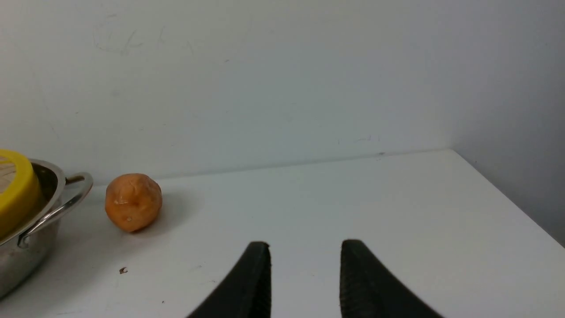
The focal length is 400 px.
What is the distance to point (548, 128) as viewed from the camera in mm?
608

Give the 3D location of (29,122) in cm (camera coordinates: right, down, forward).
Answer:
(-35.7, -6.0, 54.9)

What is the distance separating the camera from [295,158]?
0.60m

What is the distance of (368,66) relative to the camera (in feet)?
1.78

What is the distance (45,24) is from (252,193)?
32.9cm

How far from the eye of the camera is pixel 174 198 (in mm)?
536

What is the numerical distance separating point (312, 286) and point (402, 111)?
313mm

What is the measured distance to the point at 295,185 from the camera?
54.9cm

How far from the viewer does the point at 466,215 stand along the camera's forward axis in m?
0.46

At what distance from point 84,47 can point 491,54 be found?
1.747ft

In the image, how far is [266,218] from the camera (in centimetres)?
48.1

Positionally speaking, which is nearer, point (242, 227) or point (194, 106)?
point (242, 227)

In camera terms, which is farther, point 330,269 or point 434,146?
point 434,146

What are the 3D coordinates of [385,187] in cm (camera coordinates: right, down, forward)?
(12.5, 2.8, 53.0)

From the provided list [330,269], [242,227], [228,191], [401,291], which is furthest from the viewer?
[228,191]

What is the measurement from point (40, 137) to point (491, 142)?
656 mm

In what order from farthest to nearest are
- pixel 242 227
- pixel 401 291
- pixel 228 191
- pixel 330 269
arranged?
pixel 228 191, pixel 242 227, pixel 330 269, pixel 401 291

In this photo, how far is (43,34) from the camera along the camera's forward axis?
496mm

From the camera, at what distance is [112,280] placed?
1.312ft

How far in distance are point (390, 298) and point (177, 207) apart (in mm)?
466

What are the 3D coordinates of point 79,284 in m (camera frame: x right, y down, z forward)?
(-0.208, 0.117, 0.397)

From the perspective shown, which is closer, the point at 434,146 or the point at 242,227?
the point at 242,227

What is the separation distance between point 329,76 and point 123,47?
26.9cm
